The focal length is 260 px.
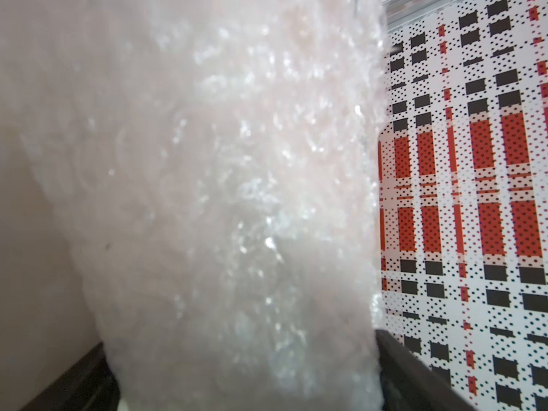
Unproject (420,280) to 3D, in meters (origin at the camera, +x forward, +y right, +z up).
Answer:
(0.433, 0.225, -0.109)

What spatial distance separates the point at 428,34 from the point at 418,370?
22.27 inches

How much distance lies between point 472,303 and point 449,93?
1.003ft

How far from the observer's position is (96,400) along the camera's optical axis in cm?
7.5

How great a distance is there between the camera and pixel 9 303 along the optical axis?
0.07 meters

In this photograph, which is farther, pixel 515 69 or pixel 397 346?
pixel 515 69

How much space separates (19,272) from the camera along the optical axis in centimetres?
7.1

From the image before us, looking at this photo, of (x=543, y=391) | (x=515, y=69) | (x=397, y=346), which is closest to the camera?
(x=397, y=346)

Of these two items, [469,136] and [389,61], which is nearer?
[469,136]

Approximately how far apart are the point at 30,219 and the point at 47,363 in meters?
0.04

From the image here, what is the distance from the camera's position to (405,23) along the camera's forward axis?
0.50m

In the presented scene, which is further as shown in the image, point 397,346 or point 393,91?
point 393,91

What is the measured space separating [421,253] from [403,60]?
1.067ft

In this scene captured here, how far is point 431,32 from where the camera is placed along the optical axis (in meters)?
0.48

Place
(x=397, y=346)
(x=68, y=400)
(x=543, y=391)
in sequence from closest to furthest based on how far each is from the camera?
(x=68, y=400)
(x=397, y=346)
(x=543, y=391)

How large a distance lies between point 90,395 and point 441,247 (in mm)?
469

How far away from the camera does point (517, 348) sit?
1.208 ft

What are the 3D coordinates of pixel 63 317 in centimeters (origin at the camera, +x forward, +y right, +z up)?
(7.9, -7.0, -3.5)

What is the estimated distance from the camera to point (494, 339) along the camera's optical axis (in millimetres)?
380

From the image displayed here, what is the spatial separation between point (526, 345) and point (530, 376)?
0.109 feet

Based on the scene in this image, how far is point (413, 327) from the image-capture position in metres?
0.43

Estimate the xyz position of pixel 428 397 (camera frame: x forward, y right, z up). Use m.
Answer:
(0.070, 0.038, -0.045)

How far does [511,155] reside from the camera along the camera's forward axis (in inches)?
15.73
